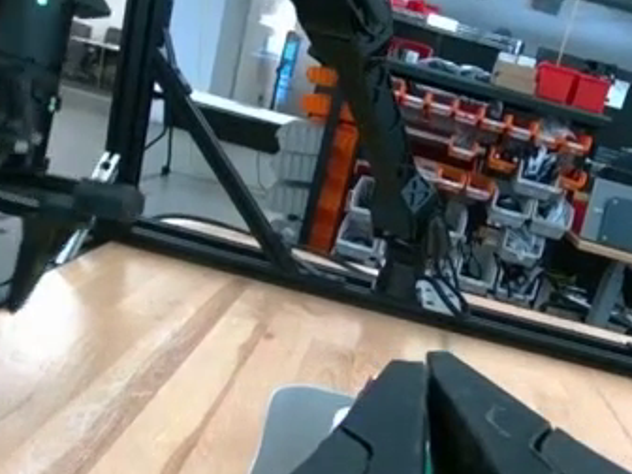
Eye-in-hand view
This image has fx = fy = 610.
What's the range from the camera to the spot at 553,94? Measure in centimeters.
218.8
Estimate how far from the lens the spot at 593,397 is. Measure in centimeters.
63.3
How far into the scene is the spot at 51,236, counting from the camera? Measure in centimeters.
38.7
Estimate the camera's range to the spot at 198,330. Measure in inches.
23.1
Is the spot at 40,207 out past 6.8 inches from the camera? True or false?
True
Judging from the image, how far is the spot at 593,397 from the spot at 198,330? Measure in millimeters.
422
